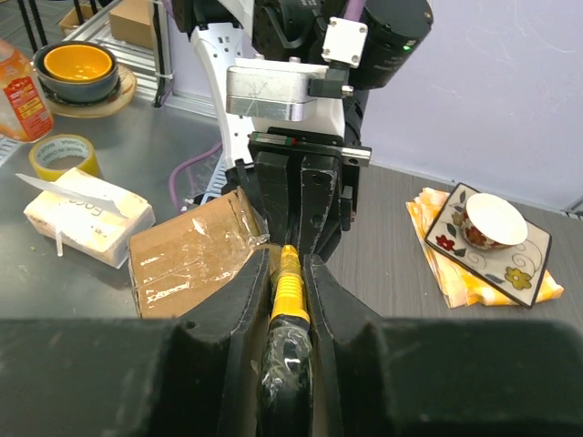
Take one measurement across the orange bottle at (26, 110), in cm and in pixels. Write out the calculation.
Real size: about 13.8 cm
Opposite edges: (26, 58), (26, 141)
Size in pixels = 141 - 58 = 83 px
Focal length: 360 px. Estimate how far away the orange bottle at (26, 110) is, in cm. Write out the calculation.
Depth = focal length * real size / size in pixels = 360 * 13.8 / 83 = 59.9 cm
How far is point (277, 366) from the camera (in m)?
0.072
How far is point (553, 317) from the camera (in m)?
0.631
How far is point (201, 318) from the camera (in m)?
0.078
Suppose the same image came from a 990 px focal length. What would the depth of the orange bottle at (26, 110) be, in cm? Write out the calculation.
Depth = focal length * real size / size in pixels = 990 * 13.8 / 83 = 164.6 cm
